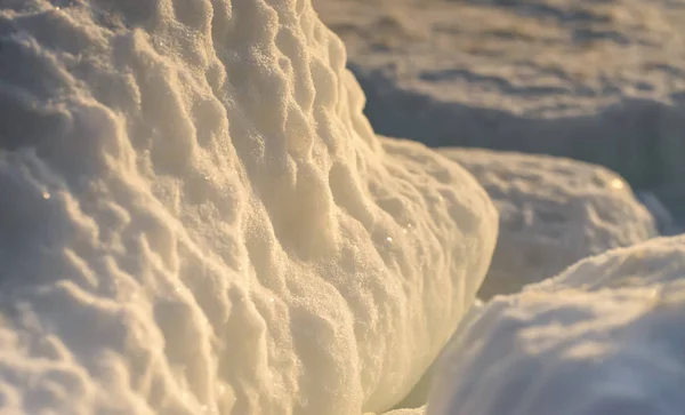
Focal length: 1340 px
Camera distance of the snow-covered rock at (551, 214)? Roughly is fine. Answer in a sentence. The snow-covered rock at (551, 214) is at a depth of 2.1 m.
